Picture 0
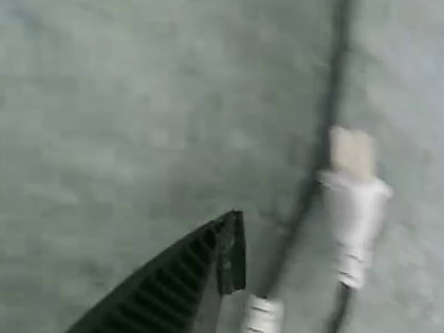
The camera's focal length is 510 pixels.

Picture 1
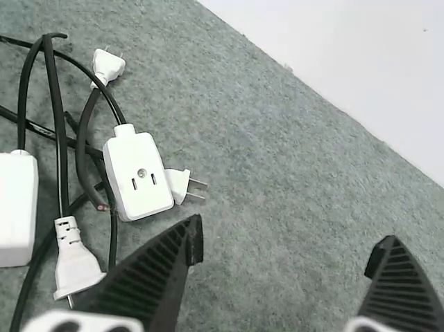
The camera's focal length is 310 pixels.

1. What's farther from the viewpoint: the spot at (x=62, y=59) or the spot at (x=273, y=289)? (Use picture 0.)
Probably the spot at (x=273, y=289).
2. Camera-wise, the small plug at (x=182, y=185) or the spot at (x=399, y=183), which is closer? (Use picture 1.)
The small plug at (x=182, y=185).
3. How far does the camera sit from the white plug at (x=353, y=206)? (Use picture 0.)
Approximately 176 mm.
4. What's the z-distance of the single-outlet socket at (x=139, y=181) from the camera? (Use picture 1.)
Approximately 199 mm.
